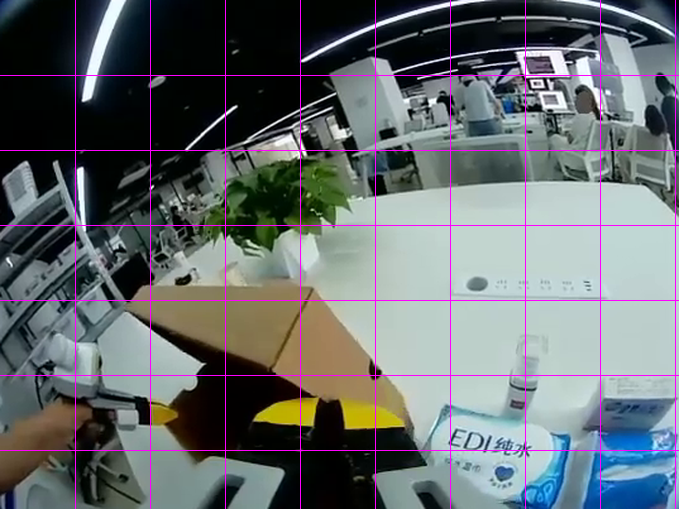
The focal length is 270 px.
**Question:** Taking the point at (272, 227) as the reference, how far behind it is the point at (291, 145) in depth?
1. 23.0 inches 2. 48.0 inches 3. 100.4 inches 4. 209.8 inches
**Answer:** 4

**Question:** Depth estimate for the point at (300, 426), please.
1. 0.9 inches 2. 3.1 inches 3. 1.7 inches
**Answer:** 2

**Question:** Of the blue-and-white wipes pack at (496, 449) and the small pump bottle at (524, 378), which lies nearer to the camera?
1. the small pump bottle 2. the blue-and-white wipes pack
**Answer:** 2

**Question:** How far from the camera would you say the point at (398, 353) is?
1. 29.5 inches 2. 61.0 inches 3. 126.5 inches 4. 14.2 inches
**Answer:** 4

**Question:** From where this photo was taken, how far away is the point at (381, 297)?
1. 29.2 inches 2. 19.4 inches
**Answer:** 2

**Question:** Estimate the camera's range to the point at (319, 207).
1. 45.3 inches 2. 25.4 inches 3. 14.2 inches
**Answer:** 2

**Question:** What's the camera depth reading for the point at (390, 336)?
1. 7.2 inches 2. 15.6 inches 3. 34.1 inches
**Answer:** 2

